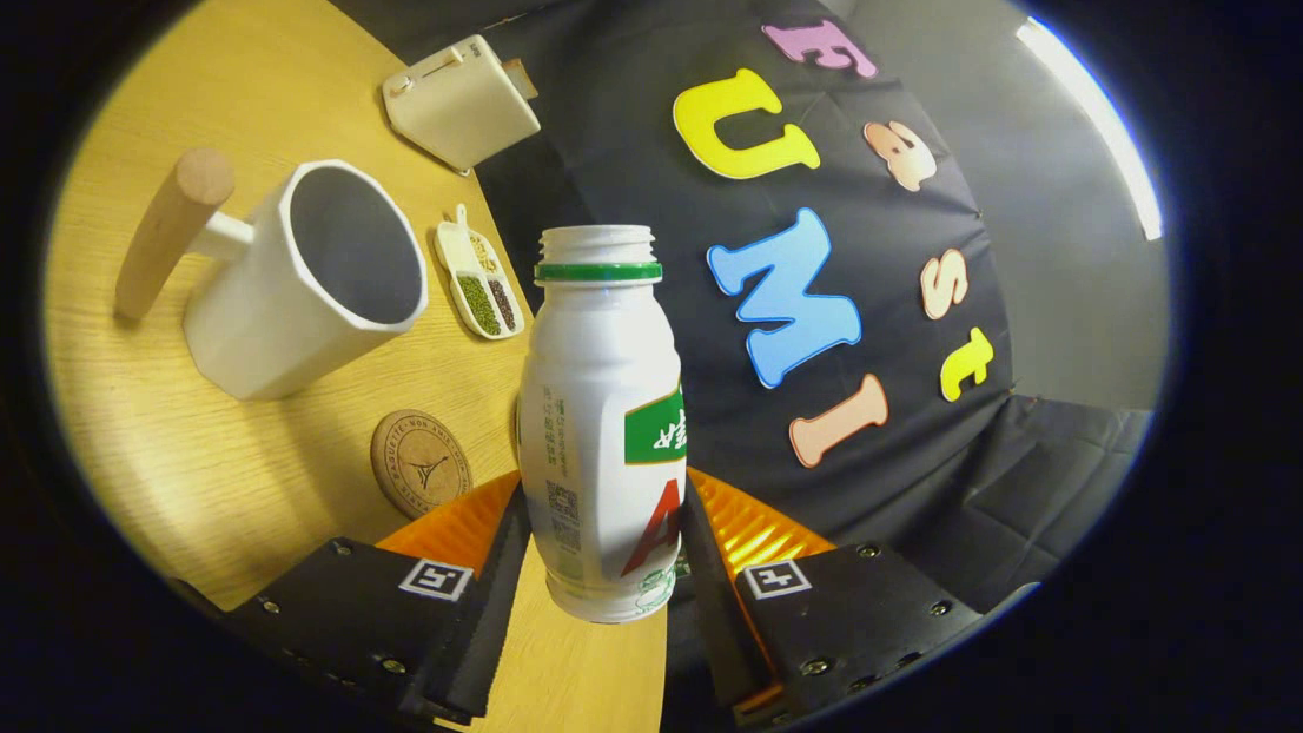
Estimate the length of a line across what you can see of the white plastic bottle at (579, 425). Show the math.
Real span ≈ 4.8 cm
Endpoints: (519, 428), (685, 420)
Apparent span = sqrt((685 - 519)^2 + (428 - 420)^2) = 166 px
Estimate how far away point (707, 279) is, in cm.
76.8
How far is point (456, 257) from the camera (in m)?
0.392
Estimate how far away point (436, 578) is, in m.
0.062
